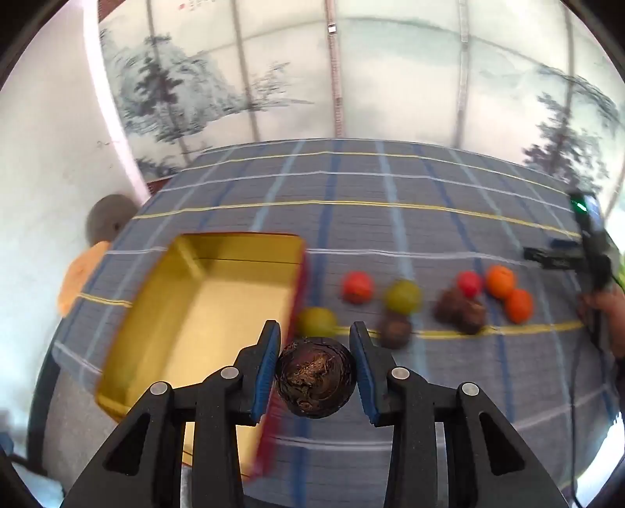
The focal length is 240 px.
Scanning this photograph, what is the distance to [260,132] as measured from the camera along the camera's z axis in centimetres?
106.4

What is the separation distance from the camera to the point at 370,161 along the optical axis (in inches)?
18.80

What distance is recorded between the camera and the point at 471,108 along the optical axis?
632 millimetres

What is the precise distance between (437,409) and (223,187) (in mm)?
501

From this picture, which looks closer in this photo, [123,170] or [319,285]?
[319,285]

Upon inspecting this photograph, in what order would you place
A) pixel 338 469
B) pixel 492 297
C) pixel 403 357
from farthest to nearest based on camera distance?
pixel 492 297 → pixel 403 357 → pixel 338 469

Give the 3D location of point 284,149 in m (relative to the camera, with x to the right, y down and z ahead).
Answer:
(-0.075, -0.296, 0.567)

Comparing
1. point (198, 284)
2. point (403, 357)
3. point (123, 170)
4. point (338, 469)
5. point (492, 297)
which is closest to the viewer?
point (338, 469)

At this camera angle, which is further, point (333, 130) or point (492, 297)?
point (333, 130)

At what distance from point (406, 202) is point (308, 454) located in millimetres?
369

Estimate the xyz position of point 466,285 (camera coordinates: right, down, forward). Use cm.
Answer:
(16.4, 2.3, 22.0)

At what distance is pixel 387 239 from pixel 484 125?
0.853 metres

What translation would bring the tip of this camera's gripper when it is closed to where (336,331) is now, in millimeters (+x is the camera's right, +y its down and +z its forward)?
(23, 31, 95)

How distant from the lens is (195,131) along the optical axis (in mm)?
1094

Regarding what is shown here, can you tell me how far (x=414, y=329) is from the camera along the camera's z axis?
0.718 ft

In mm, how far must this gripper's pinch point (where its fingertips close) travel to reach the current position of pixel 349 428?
110

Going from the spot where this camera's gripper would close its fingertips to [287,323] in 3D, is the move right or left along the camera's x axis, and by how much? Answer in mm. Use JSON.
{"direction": "left", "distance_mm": 22}

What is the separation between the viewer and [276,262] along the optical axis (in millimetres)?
292

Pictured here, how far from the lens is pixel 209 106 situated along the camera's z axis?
98.6 centimetres

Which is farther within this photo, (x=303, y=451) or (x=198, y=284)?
(x=198, y=284)

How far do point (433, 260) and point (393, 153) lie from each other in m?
0.349

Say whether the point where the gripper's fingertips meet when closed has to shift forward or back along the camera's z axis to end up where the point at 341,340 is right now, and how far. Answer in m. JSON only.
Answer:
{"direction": "forward", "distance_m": 0.089}

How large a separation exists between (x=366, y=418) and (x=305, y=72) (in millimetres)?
1058

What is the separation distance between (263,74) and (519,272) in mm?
1158

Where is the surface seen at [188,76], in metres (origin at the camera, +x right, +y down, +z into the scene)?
(-0.652, -0.982, 0.838)

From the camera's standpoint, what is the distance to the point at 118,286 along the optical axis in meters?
0.295

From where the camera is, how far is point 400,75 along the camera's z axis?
0.631 metres
